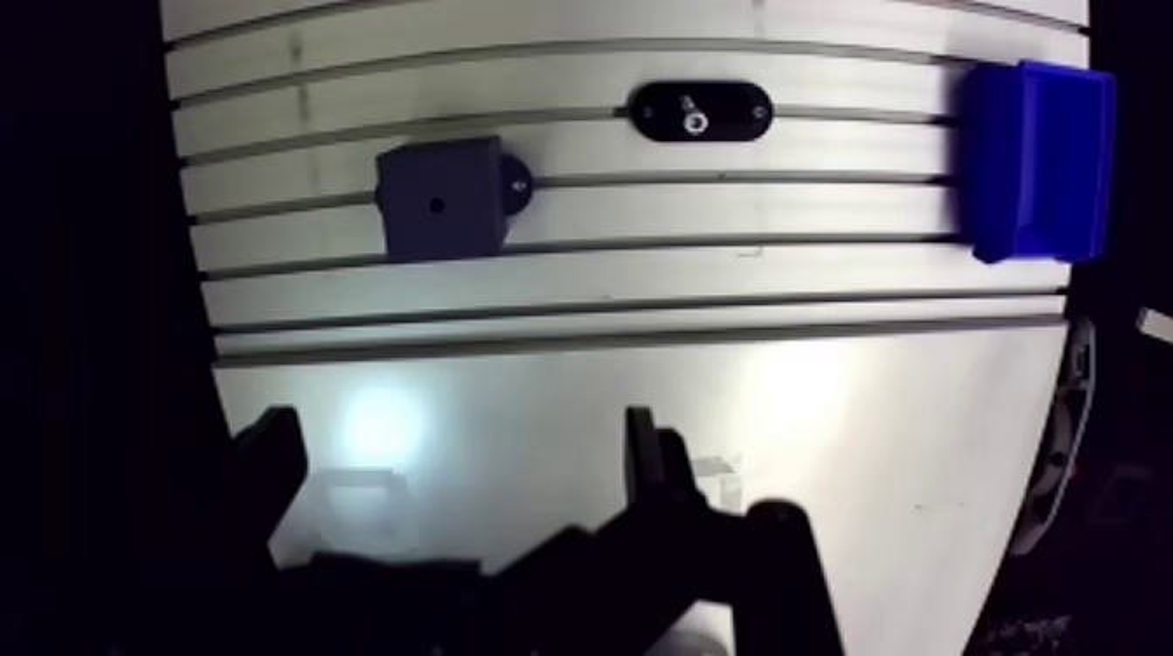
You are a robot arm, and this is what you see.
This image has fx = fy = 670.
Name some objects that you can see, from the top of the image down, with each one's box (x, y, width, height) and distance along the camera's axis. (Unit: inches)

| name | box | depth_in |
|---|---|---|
| blue plastic bin | [957, 61, 158, 202] | 18.7 |
| black oval plate | [628, 80, 145, 61] | 17.6 |
| silver metal bolt | [681, 96, 28, 40] | 16.7 |

